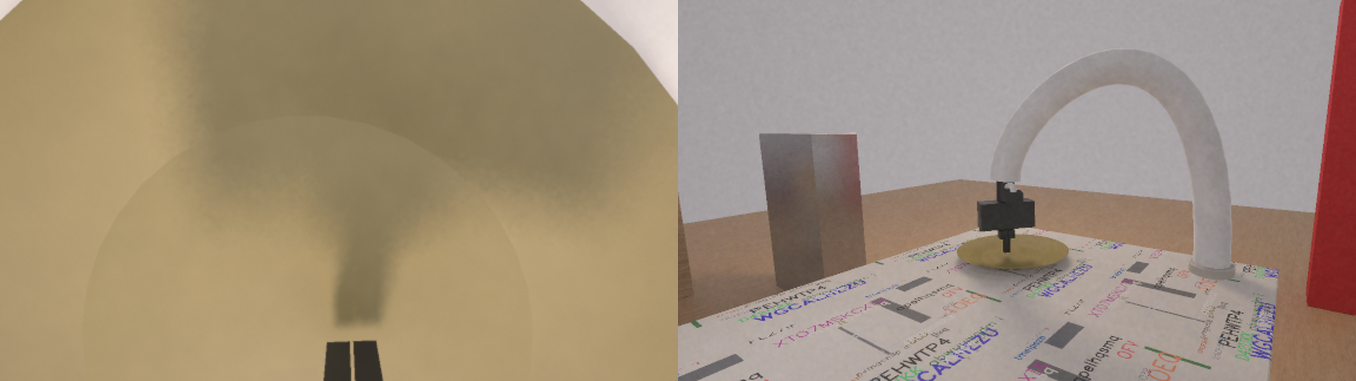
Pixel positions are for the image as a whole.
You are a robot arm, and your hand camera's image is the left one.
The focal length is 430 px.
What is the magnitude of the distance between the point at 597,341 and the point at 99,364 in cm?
16.9

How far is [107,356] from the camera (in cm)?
14.9

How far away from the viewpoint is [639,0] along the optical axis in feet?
0.46

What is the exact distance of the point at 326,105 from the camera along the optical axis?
0.460ft

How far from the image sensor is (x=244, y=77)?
13.7cm

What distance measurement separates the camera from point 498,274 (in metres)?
0.14

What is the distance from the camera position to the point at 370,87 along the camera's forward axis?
13.7cm

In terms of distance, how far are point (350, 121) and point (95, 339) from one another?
0.378ft

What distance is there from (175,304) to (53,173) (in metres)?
0.06

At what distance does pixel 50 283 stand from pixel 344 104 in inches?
4.52

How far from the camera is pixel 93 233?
14.4 centimetres

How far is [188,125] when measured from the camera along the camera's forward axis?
0.14m

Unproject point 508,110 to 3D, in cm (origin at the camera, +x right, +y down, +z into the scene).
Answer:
(5.3, -2.5, 13.3)

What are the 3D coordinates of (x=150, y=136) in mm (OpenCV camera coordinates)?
(-61, -17, 140)

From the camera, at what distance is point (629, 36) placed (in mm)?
142

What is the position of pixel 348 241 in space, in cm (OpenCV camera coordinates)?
(0.3, 1.7, 14.5)

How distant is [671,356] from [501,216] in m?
0.07
